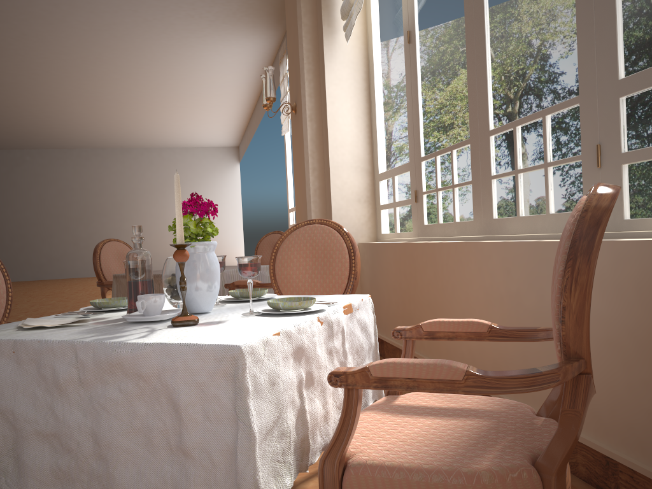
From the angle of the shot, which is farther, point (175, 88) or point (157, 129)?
point (157, 129)

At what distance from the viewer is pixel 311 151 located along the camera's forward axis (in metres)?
4.46

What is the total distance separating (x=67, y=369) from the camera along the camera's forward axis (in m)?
1.08

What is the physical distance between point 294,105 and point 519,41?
102 inches

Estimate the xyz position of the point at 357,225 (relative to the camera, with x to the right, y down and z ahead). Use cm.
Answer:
(24, -20, 437)

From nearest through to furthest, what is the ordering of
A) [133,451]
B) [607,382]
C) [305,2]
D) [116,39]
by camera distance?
[133,451]
[607,382]
[305,2]
[116,39]

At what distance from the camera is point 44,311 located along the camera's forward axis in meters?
8.17

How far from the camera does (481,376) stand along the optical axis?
3.12 ft

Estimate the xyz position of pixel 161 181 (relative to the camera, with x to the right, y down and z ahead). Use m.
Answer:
(-5.26, -2.23, 18.06)

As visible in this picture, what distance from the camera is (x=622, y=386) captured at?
168 centimetres

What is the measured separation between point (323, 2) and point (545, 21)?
8.10ft

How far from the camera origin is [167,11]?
7.60 m

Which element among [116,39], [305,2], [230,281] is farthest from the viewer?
[116,39]

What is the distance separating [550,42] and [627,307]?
43.6 inches

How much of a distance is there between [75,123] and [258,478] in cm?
1482

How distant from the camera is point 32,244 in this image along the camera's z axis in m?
17.2

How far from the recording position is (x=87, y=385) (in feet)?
3.51

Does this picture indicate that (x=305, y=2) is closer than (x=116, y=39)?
Yes

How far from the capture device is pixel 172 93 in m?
11.7

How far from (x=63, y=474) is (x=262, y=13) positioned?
303 inches

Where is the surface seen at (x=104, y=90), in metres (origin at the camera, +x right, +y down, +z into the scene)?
(-4.40, -3.20, 11.19)

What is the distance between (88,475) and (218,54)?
30.3ft

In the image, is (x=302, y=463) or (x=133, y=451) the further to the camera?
(x=302, y=463)
